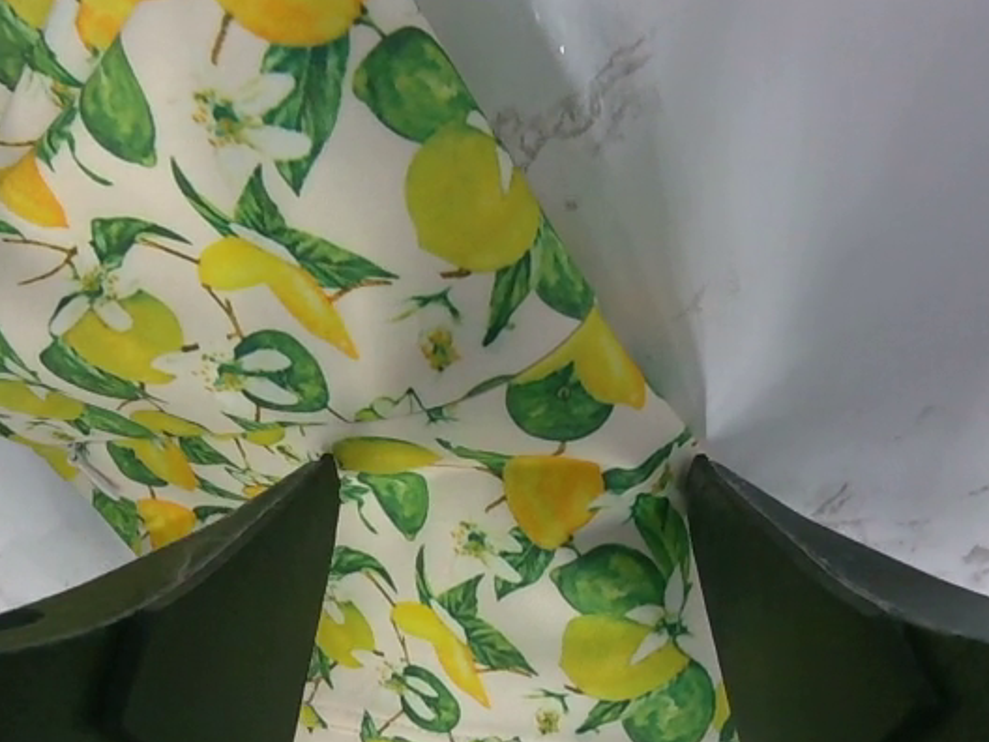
Q: How far does the arm still need to advance before the fingertips are even with the lemon-print cloth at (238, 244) in cm?
A: about 2.4 cm
Q: Looking at the image, is the lemon-print cloth situated on the gripper's left or right?
A: left
